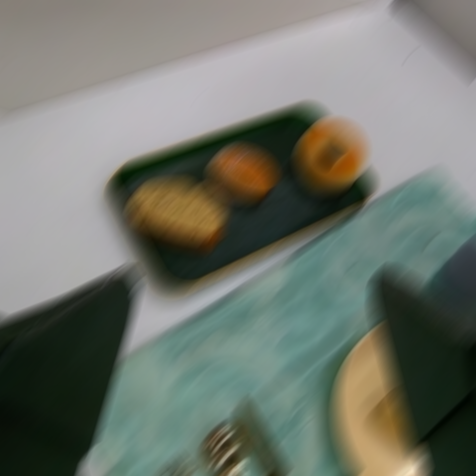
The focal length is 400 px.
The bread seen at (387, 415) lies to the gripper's right.
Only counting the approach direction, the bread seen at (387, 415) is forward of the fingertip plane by 0.033 meters.
